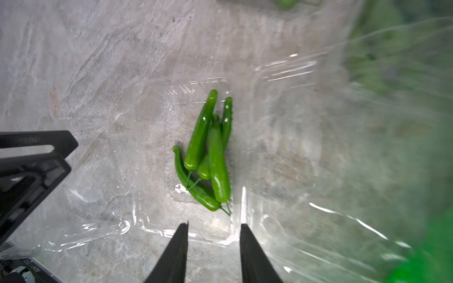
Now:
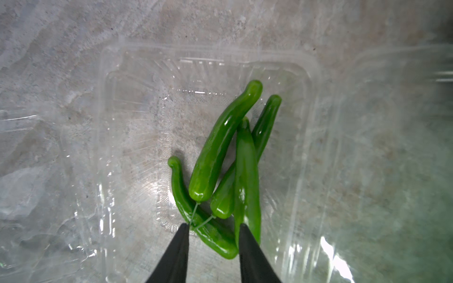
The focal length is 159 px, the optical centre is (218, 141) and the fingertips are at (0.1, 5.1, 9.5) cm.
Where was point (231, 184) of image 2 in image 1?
[209, 156]
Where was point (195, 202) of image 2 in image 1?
[189, 171]
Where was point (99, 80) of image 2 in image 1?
[132, 104]
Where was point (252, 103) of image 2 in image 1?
[214, 103]
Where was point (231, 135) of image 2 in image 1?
[208, 125]
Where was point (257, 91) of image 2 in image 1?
[214, 95]
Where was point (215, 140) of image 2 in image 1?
[197, 130]
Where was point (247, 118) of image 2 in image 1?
[216, 113]
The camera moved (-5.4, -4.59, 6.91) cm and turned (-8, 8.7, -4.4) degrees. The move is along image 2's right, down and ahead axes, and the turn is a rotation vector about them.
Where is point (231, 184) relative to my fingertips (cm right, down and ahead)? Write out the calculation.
Match in image 1: (209, 156)
Lens distortion: small
With the camera's turn undone = (209, 156) rotated by (8, -8.7, 4.4) degrees = (184, 132)
Disparity in y = 132 - 184 = -52 px
Pixels from centre = 132 - 141 = -9 px
Depth = (focal length · move down - pixels from centre · move ahead) / disparity = (159 · (-4.59) - (-9) · 6.91) / (-52) = (-729.81 - (-62.19)) / (-52) = -667.62 / (-52) = 12.8 cm
Right of the camera ≈ 1.1 cm
Down from the camera ≈ 3.2 cm
Offset = (right, down, depth) - fingertips = (1.1, 3.2, 12.8) - (0.1, 5.1, 9.5) = (1.0, -1.9, 3.3) cm
If I closed now, would that point be between the fingertips? no
